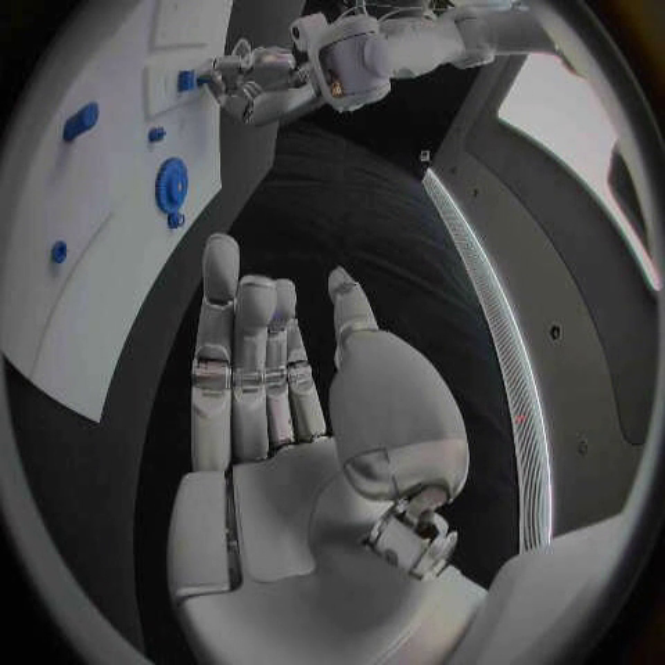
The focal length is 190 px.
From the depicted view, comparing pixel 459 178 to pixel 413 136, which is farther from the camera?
pixel 413 136

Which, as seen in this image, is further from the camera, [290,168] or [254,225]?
[290,168]

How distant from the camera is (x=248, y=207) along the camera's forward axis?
45.30 inches

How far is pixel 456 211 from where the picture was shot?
2024 mm

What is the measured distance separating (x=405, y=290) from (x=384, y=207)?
99.4cm

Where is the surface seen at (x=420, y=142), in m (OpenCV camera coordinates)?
(1.621, -2.652, 2.385)

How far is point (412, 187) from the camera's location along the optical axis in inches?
97.77

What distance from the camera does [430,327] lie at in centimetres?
108.6

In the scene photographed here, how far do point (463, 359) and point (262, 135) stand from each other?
1418 millimetres

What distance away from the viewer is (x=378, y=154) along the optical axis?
258.6 centimetres

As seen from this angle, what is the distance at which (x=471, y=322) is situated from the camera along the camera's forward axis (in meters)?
1.30

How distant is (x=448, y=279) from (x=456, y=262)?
1.602ft

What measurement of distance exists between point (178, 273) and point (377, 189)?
2.28m

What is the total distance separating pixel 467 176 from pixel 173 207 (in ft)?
9.86

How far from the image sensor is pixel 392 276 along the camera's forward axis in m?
1.21

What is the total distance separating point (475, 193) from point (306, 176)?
2043 mm

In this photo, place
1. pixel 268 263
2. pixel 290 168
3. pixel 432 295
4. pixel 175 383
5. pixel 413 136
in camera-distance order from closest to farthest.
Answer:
pixel 175 383
pixel 268 263
pixel 432 295
pixel 290 168
pixel 413 136

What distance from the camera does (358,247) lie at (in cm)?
124.2

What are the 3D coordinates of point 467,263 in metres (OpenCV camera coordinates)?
(1.707, -0.659, 1.848)

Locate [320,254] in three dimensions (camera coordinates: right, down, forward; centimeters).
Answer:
(-4.3, -37.8, 110.5)

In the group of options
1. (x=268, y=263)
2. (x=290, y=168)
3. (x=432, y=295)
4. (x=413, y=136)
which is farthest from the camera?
(x=413, y=136)

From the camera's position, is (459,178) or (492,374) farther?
(459,178)

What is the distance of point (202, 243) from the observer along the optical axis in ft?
1.03
